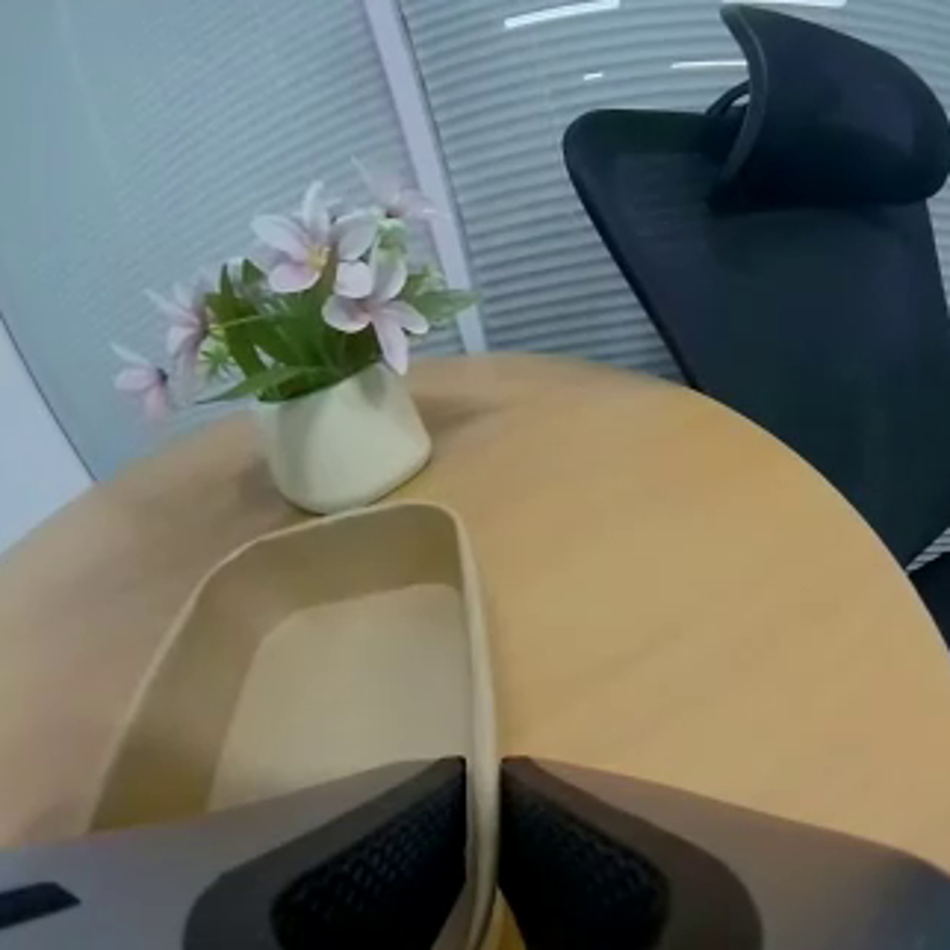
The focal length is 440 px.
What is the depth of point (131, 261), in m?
0.569
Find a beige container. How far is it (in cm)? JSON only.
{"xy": [287, 656], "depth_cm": 16.3}
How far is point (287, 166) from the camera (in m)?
0.477
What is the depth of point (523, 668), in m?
0.153
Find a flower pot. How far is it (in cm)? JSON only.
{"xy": [337, 444], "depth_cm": 25.0}
